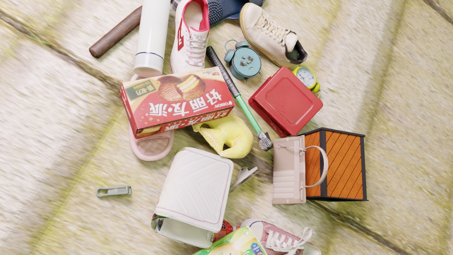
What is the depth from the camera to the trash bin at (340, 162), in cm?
87.8
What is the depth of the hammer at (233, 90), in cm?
85.2
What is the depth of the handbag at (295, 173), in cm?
81.1
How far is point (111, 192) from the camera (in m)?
0.71
